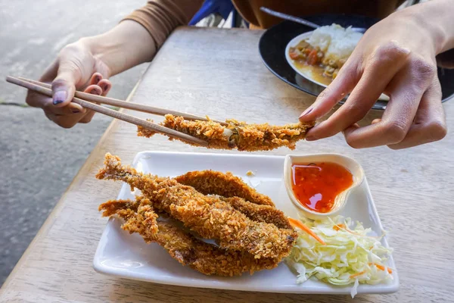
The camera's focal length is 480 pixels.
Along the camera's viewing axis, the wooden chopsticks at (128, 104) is 0.437 metres out.
